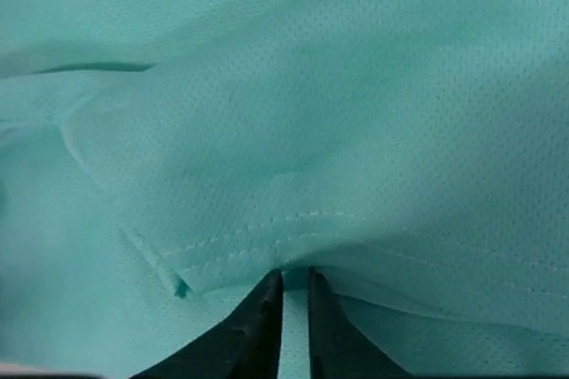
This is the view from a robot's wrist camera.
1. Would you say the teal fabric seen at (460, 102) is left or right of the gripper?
To grasp the teal fabric seen at (460, 102), the jaws have to slide right.
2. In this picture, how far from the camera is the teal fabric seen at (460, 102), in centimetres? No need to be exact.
Relative to the camera, the teal fabric seen at (460, 102) sits at a depth of 11 centimeters.
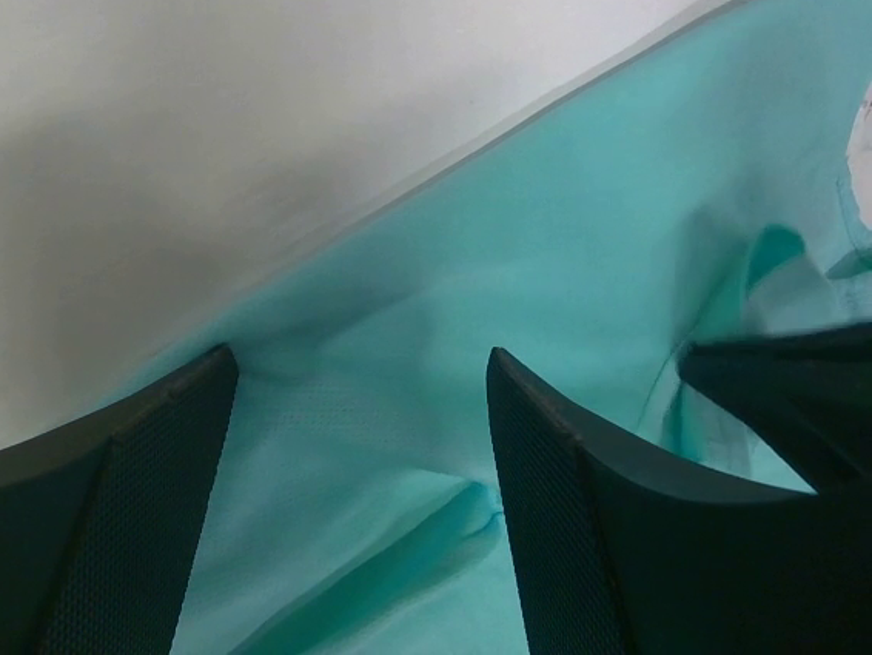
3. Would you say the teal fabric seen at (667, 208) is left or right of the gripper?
To grasp the teal fabric seen at (667, 208), the jaws have to slide right.
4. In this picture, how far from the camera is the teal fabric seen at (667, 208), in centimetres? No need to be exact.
Relative to the camera, the teal fabric seen at (667, 208) sits at a depth of 23 centimeters.
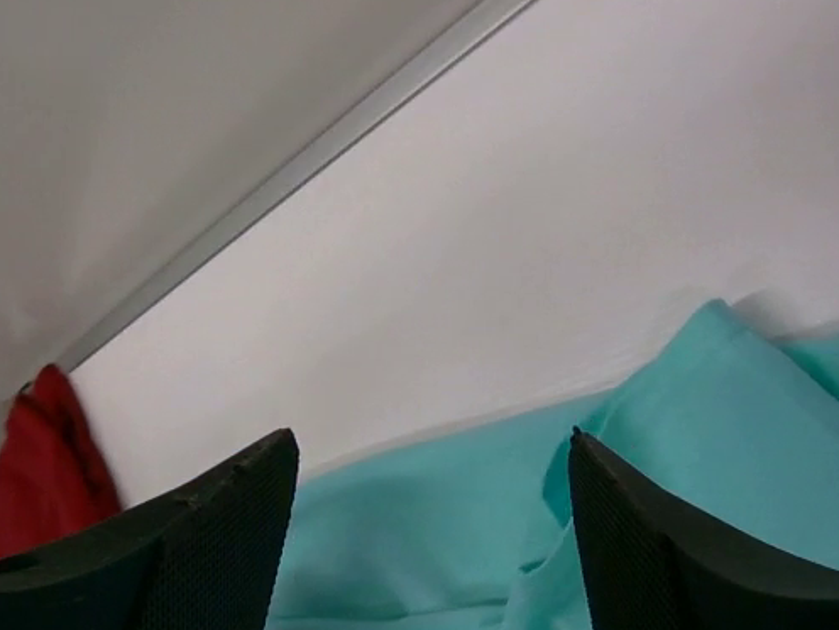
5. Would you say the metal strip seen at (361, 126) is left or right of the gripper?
To grasp the metal strip seen at (361, 126), the jaws have to slide left.
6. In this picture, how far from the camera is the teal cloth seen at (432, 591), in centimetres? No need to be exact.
Relative to the camera, the teal cloth seen at (432, 591) sits at a depth of 32 centimeters.
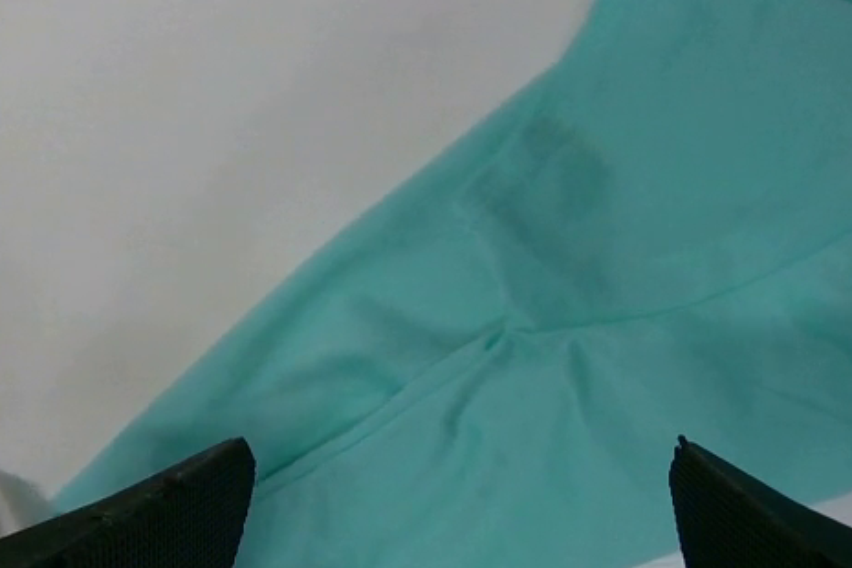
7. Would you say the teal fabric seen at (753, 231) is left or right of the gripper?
To grasp the teal fabric seen at (753, 231), the jaws have to slide right.
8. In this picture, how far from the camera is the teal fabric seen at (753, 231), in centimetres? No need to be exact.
Relative to the camera, the teal fabric seen at (753, 231) sits at a depth of 27 centimeters.
